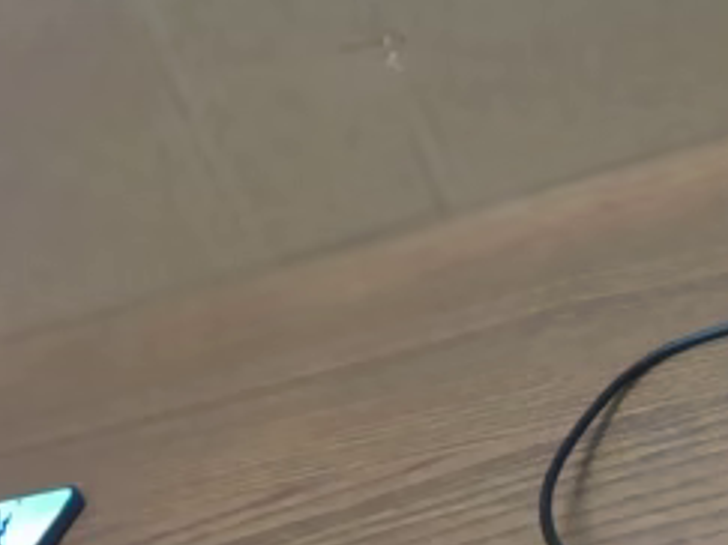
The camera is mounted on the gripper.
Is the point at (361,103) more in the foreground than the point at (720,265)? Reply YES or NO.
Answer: NO
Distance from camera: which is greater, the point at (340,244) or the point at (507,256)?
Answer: point at (340,244)
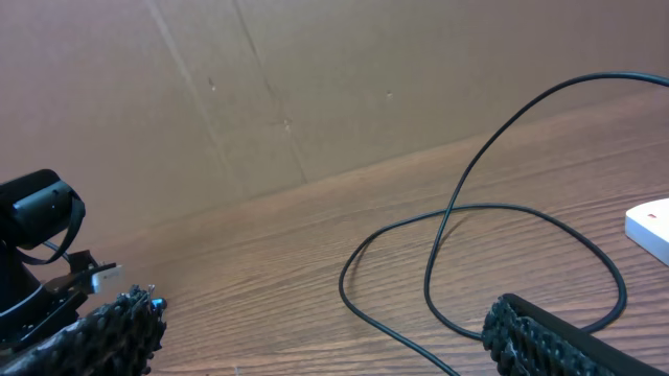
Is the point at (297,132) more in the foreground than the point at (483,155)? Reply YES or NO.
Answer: NO
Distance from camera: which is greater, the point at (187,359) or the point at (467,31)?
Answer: point at (467,31)
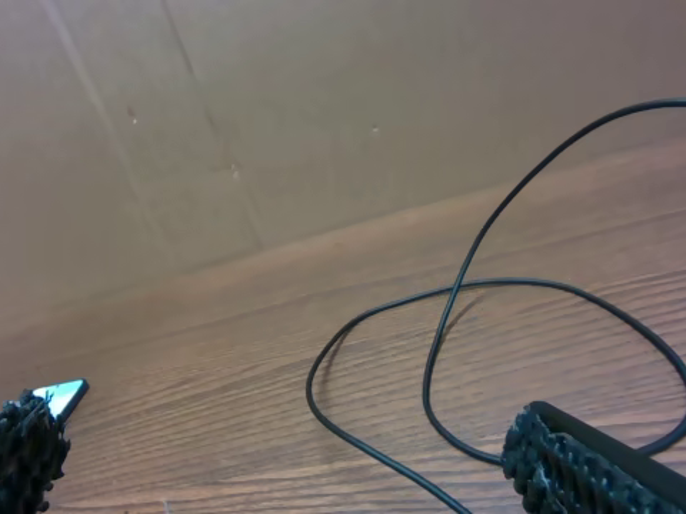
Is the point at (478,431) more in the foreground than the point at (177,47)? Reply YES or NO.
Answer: YES
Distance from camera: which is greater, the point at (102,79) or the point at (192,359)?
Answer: point at (102,79)
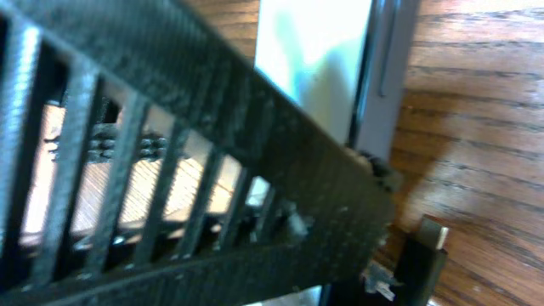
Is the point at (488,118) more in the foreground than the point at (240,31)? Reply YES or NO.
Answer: YES
